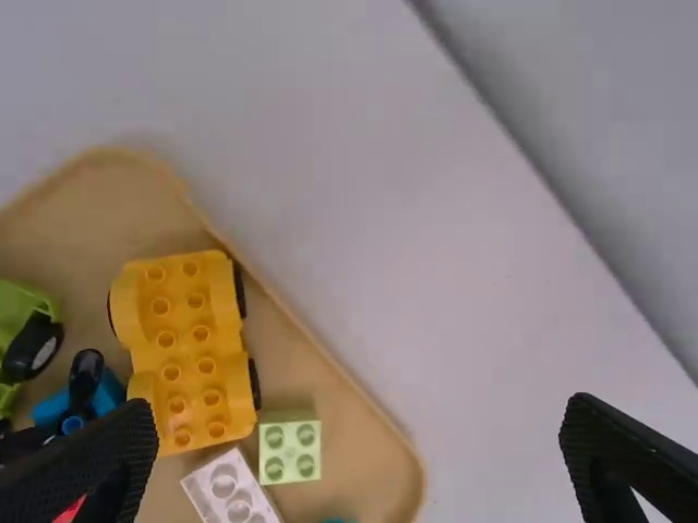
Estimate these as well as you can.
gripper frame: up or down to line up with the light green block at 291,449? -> down
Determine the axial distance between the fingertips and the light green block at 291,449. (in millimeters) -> about 89 millimeters
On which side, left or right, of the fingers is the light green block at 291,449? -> left
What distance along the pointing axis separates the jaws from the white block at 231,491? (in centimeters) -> about 7.7 centimeters
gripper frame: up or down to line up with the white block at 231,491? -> down
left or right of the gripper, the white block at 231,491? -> left
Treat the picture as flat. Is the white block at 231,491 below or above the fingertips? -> below
